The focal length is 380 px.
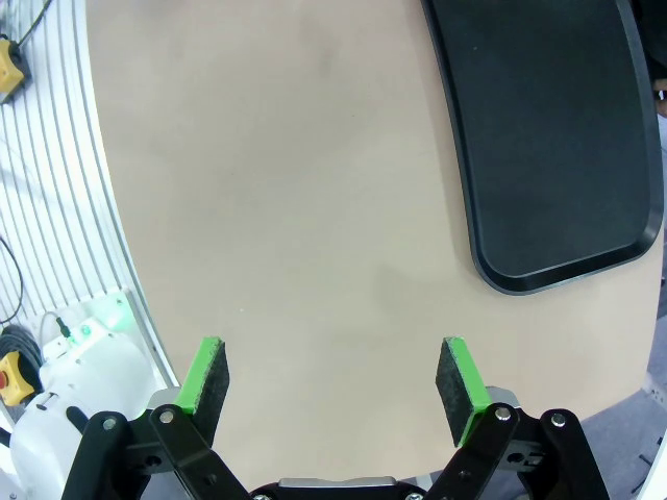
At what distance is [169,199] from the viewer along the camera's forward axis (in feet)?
1.046

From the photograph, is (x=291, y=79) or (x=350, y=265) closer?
(x=291, y=79)

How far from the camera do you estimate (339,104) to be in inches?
11.85

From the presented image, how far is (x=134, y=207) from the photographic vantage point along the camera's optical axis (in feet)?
1.050

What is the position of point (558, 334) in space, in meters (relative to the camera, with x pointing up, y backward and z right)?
(-0.086, -0.370, 0.252)

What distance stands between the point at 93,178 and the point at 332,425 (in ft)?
1.473

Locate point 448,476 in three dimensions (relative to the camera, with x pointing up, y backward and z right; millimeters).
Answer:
(-47, -69, 24)

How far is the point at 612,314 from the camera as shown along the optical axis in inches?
14.47

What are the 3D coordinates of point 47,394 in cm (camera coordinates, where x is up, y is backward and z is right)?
(-16.5, -34.3, -35.0)

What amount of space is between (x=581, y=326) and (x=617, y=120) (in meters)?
0.236

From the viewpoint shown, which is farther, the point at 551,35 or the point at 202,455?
the point at 551,35

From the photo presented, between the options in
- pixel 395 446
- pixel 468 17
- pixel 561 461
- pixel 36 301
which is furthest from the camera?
pixel 36 301

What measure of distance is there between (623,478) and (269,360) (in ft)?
8.901

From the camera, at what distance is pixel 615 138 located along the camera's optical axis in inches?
12.03

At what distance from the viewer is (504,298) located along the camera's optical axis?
13.97 inches

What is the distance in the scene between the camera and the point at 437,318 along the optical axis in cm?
35.7

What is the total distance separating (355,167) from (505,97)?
0.506ft

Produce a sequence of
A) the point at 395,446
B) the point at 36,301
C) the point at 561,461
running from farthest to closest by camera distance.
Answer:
the point at 36,301, the point at 395,446, the point at 561,461

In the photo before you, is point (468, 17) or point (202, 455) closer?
point (202, 455)

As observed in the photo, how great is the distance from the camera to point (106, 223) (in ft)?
1.507

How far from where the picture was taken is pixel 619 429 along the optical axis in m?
1.517

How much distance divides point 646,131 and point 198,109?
0.468 metres

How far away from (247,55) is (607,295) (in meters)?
0.455
